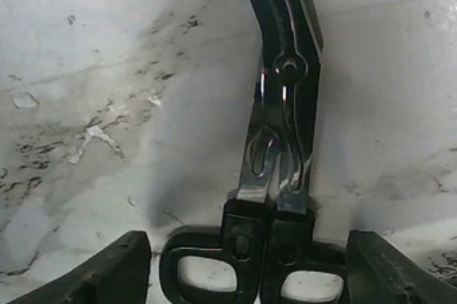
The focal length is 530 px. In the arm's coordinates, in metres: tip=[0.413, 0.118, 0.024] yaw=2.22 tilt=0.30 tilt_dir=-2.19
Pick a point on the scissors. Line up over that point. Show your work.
Scissors: at (264, 240)
Spot straight below the gripper: (248, 233)
Error right in the picture ≈ 0.004 m
Error up in the picture ≈ -0.003 m
Picture right, in the arm's axes = (cos(yaw), sin(yaw)) = (cos(2.22), sin(2.22)) = (-0.605, 0.797)
Picture up, in the arm's axes = (-sin(yaw), cos(yaw)) = (-0.797, -0.605)
Move = error right × picture right + error up × picture up = 0.004 × (-0.605, 0.797) + (-0.003) × (-0.797, -0.605) = (0.000, 0.005) m
Target = tip + move = (0.413, 0.118) + (0.000, 0.005) = (0.413, 0.123) m
Distance to move = √(0.000² + 0.005²) = 0.005 m
Lined up already (within 0.02 m)? 0.005 < 0.02, so yes
